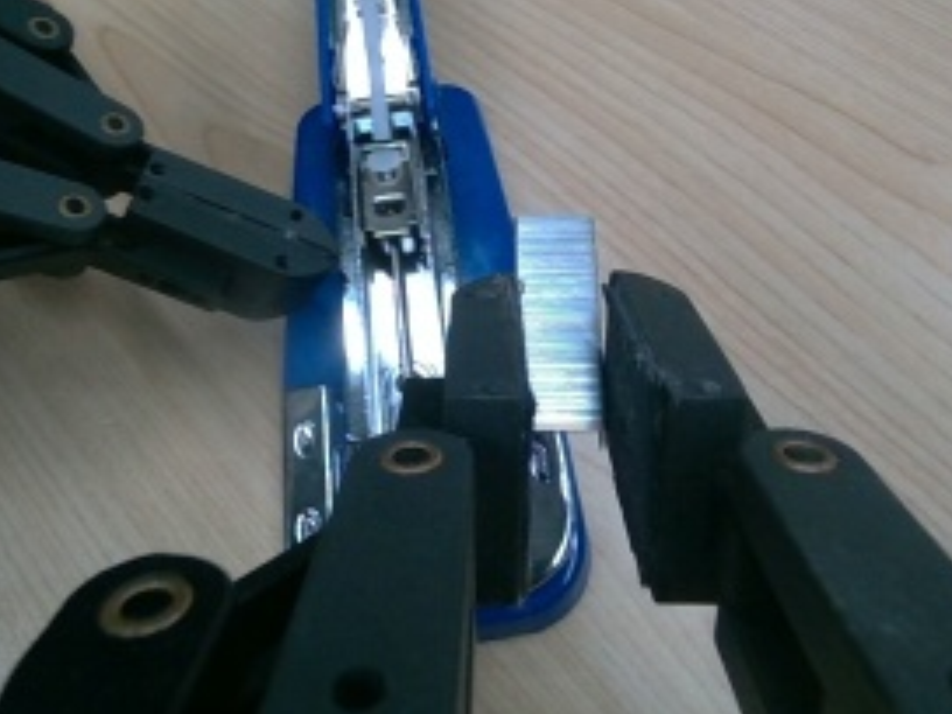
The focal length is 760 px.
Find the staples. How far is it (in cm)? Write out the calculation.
Pixel: (558, 330)
Edge pixels: (553, 215), (573, 431)
Size in the image = sqrt((573 - 553)^2 + (431 - 215)^2) = 217 px
Actual size ≈ 2.8 cm
Distance = focal length * actual size / size in the image = 760 * 2.8 / 217 = 9.8 cm
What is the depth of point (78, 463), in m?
0.162
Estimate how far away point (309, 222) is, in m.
0.150
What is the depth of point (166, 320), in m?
0.180
